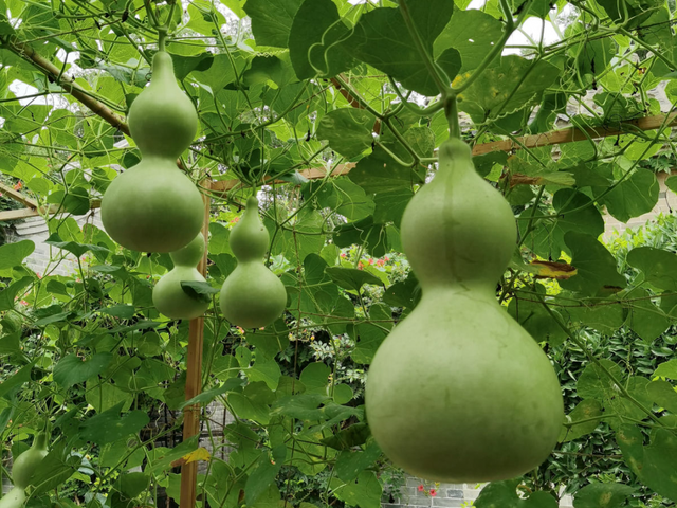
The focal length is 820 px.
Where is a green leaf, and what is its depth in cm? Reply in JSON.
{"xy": [508, 86], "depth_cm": 92.3}
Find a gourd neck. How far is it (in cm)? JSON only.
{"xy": [250, 235], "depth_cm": 124.8}
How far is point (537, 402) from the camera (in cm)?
63.2
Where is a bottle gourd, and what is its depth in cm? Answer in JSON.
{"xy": [460, 345], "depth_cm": 63.4}
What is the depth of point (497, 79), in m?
0.924
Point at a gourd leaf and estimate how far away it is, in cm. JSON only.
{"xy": [113, 424], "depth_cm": 133.4}
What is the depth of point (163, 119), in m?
0.906
